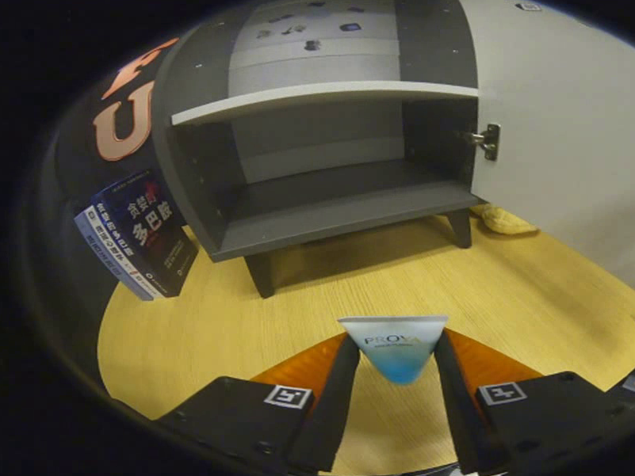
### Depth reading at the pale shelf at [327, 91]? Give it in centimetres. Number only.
26.6

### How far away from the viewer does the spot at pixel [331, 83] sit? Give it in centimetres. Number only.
26.1

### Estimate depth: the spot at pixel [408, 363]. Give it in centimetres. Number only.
13.0

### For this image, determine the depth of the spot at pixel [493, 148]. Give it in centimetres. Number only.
27.9

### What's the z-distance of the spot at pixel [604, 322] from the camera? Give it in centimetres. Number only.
16.6

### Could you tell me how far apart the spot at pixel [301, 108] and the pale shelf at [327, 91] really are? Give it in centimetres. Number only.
25.4

